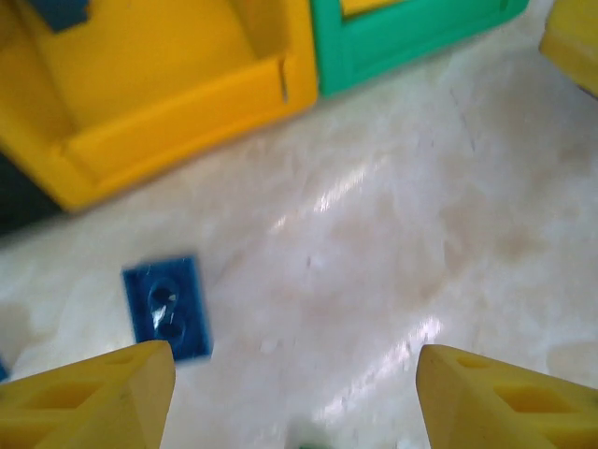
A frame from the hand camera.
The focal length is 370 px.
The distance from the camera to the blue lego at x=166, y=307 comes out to 6.6 inches.
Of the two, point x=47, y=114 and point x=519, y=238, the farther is point x=519, y=238.
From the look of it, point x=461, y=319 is 8.2 inches from the camera.
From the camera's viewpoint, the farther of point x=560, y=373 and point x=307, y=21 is point x=560, y=373.
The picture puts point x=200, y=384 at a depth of 7.4 inches.
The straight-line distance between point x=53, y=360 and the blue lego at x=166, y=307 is 2.7 inches.
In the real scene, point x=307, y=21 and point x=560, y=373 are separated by 9.4 inches, point to point.
